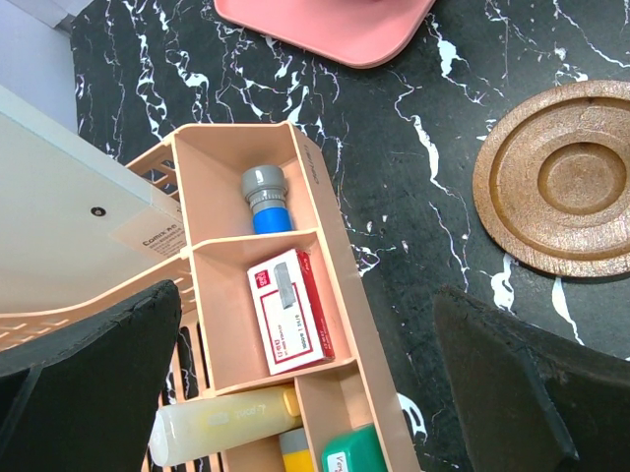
**Along the approach axis only, how far from the fingertips to the ringed coaster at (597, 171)? (Unit: cm) Just the number.**
8.9

**Which way should the end effector shift to line up with the small organizer box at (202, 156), left or right?**
left

**Could you tell me how far to the left or right the ringed coaster is from the fingers? (Unit: cm) Just the number. Count right as positive.**
15.3

**Camera distance of the pink tray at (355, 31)? (Unit: cm) Just the number.**
32.4

**How far does the TCP still need to travel forward to reach the level of the small organizer box? (Unit: cm) Just the number.**
14.7

